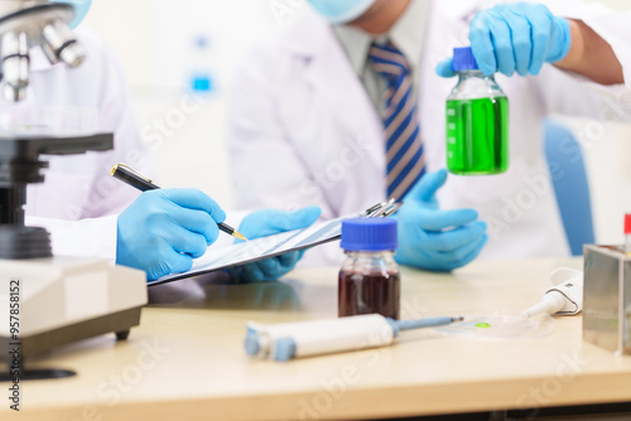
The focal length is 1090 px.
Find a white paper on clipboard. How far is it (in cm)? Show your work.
Pixel: (274, 246)
Opposite edges: (148, 284), (398, 208)
Size in the image = sqrt((398 - 148)**2 + (284 - 208)**2) = 261 px
True size ~ 26.2 cm
Distance = focal length * true size / size in the image = 1090 * 26.2 / 261 = 109.4 cm
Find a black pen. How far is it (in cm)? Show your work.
Pixel: (149, 185)
Opposite edges: (112, 167), (246, 240)
Size in the image = sqrt((246 - 112)**2 + (240 - 167)**2) = 153 px
True size ~ 15.3 cm
Distance = focal length * true size / size in the image = 1090 * 15.3 / 153 = 109.0 cm
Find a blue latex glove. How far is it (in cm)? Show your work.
Pixel: (167, 231)
Opposite edges: (116, 255), (218, 206)
Size in the image = sqrt((218 - 116)**2 + (255 - 206)**2) = 113 px
True size ~ 11.2 cm
Distance = focal length * true size / size in the image = 1090 * 11.2 / 113 = 108.0 cm
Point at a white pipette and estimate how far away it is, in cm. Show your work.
Pixel: (328, 334)
Opposite edges: (245, 344), (462, 319)
Size in the image = sqrt((462 - 245)**2 + (344 - 319)**2) = 218 px
True size ~ 18.2 cm
Distance = focal length * true size / size in the image = 1090 * 18.2 / 218 = 91.0 cm
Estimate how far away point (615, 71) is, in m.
1.369
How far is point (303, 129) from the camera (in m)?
1.776
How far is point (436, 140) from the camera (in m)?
1.722
